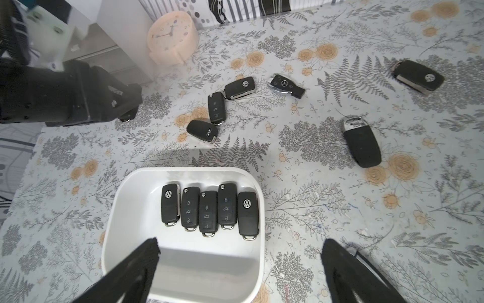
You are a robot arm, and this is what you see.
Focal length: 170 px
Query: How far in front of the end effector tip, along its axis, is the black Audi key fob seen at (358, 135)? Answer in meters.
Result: 0.194 m.
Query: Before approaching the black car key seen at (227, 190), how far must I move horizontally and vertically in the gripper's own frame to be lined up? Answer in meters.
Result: 0.022 m left and 0.097 m down.
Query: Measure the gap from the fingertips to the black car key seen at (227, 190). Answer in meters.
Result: 0.197 m.
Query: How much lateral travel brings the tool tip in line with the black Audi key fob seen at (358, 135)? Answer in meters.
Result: 0.190 m right.
